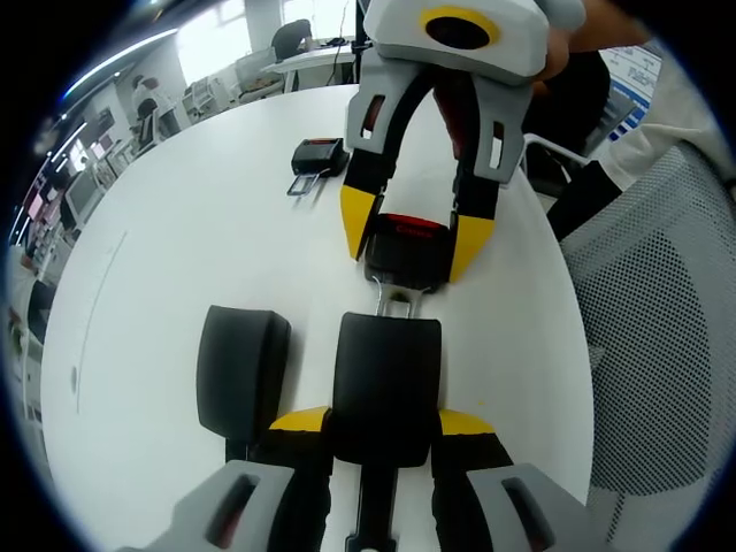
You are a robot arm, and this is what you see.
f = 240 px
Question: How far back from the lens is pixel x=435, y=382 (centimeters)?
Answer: 10.6 centimeters

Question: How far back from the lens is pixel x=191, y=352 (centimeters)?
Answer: 13.1 centimeters

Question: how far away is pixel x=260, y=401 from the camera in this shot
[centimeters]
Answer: 10.2 centimeters

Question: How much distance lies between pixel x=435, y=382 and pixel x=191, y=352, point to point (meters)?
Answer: 0.160 meters

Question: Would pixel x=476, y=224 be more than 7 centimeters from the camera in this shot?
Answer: Yep

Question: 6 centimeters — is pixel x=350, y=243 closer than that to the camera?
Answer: Nope

